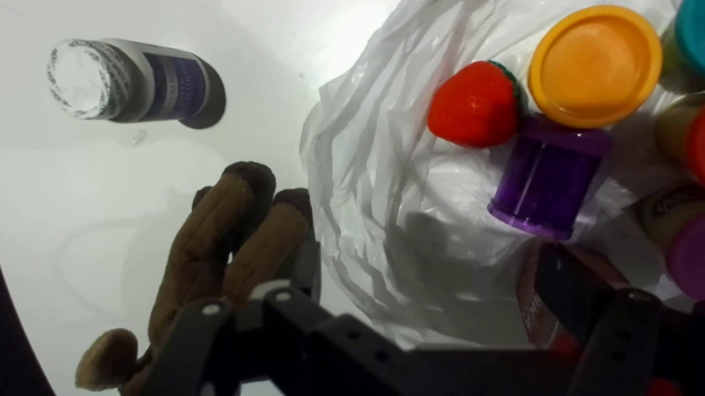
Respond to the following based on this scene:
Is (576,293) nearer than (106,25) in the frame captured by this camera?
Yes

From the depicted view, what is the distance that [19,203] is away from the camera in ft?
1.18

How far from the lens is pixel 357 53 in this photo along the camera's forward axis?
252 mm

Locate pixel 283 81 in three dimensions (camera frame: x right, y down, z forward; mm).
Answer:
(-47, -79, 269)

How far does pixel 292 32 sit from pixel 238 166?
0.09 meters

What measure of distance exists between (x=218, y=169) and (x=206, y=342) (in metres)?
0.22

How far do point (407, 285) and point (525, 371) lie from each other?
0.488 ft

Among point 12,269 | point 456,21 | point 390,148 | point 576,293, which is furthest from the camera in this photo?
point 12,269

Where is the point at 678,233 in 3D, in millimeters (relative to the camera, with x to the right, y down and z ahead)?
(151, 15, 189)

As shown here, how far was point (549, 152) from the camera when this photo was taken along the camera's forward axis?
203 mm

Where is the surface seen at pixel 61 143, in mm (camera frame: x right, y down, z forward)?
(-238, -47, 330)

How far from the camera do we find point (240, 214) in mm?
255

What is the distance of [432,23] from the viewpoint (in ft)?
0.66

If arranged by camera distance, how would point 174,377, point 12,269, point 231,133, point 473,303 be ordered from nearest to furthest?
point 174,377 → point 473,303 → point 231,133 → point 12,269

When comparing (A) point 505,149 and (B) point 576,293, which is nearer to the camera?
(B) point 576,293

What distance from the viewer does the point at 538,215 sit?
21.1 cm

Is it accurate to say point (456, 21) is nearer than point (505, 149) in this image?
Yes

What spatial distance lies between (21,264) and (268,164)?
28.1cm

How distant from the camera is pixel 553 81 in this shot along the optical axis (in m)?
0.18

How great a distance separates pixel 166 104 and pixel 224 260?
0.10m

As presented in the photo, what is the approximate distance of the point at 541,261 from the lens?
156 millimetres

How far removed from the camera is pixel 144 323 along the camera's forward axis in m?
0.36

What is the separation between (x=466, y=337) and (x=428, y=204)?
87mm
